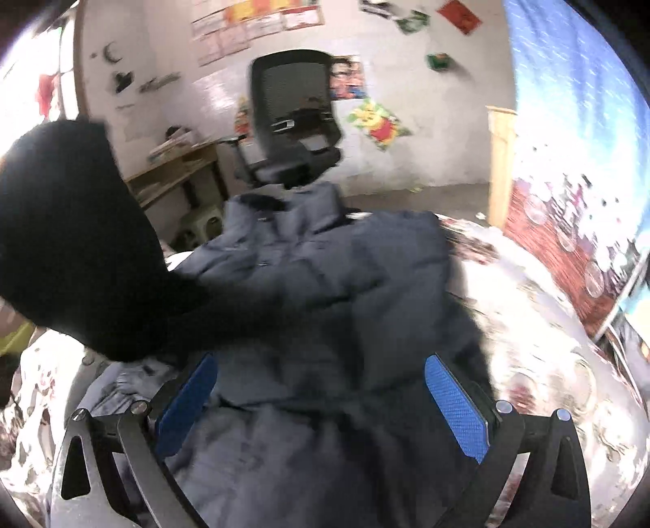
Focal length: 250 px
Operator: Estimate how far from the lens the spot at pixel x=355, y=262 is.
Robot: About 29.6 centimeters.
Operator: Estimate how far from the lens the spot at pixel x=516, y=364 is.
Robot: About 17.4 centimeters.
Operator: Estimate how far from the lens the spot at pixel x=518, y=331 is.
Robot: About 19.1 centimeters.
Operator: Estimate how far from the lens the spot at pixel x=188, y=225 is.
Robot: About 141.0 centimeters.
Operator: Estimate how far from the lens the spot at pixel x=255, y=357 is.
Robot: About 22.4 centimeters.
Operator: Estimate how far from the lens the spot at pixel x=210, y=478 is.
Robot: About 15.2 centimeters.
